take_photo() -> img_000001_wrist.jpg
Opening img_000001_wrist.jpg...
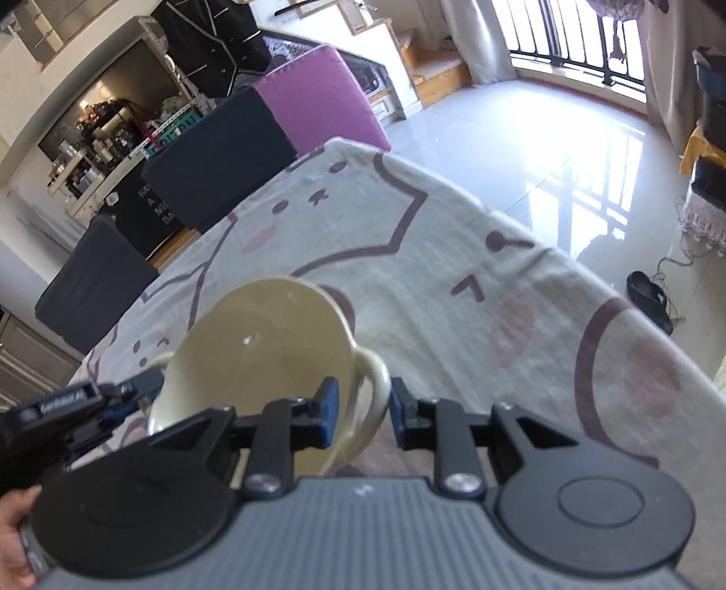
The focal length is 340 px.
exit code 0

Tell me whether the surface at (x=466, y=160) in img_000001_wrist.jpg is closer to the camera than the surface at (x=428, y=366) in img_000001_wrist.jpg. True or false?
false

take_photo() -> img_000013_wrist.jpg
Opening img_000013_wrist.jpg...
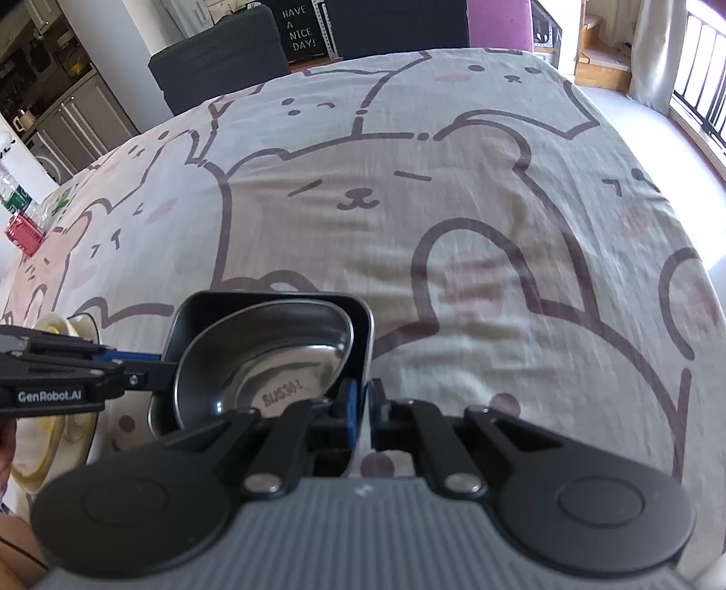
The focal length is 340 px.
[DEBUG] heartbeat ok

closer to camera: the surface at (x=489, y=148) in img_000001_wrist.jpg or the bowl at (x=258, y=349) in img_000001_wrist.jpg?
bowl at (x=258, y=349) in img_000001_wrist.jpg

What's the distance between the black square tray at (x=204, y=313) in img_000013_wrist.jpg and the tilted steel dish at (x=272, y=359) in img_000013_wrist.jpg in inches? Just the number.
2.0

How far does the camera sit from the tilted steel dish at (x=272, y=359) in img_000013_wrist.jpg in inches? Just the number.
7.3

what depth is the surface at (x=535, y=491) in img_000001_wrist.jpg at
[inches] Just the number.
2.0

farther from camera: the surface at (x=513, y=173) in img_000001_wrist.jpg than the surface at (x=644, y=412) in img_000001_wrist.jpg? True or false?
true

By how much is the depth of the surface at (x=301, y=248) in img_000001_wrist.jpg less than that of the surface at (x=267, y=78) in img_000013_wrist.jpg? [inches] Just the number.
18.9

